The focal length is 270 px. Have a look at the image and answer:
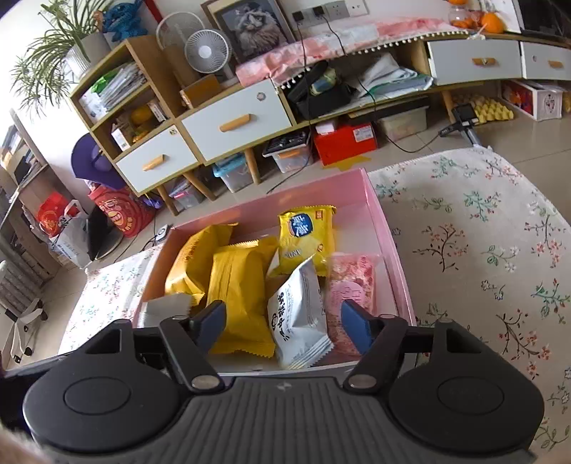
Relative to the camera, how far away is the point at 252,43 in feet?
2.827

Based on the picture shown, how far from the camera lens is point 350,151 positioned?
0.952m

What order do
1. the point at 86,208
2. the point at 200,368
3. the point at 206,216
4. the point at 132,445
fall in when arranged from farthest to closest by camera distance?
the point at 86,208 > the point at 206,216 > the point at 200,368 > the point at 132,445

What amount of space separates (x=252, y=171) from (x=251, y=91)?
1.137ft

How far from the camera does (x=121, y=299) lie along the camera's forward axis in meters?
0.361

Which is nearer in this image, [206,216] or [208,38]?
[206,216]

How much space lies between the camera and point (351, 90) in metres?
0.811

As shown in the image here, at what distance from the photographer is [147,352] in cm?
8.0

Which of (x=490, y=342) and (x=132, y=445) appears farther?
(x=490, y=342)

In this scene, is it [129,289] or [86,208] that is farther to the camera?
[86,208]

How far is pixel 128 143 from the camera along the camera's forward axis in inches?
36.68

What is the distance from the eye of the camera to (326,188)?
280mm

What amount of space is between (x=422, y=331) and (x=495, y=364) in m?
0.033

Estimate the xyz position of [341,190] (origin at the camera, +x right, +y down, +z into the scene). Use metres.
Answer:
(0.062, -0.056, 0.279)

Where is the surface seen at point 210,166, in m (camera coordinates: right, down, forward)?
(-0.318, -0.329, 1.093)

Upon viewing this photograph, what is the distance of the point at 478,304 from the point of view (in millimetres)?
161

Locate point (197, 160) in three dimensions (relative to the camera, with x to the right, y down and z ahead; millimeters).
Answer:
(-341, -327, 985)

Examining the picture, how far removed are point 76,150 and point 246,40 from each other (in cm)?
92.5

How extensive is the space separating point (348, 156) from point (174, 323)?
991 millimetres

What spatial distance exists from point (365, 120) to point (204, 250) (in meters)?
0.836

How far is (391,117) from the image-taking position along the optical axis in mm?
856

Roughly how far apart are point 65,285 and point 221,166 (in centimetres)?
146.4

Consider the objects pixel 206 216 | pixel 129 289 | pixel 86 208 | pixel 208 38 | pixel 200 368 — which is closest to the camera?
pixel 200 368
